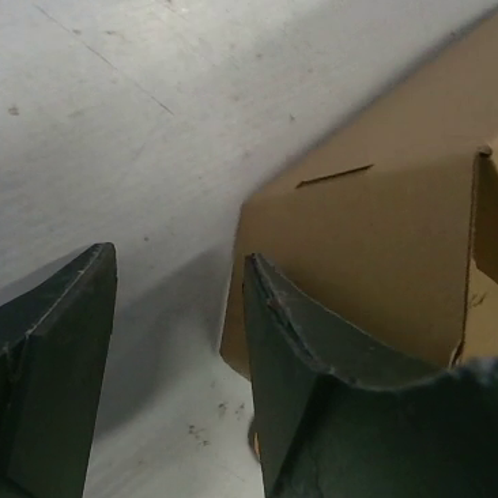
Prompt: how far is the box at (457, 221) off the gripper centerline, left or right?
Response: Right 55 mm

